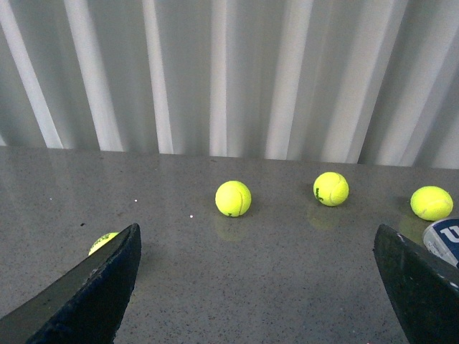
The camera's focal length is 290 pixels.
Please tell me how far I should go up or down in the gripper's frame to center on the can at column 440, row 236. down: 0.180 m
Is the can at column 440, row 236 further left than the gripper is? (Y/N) N
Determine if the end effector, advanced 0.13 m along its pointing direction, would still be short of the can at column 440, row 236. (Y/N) Y
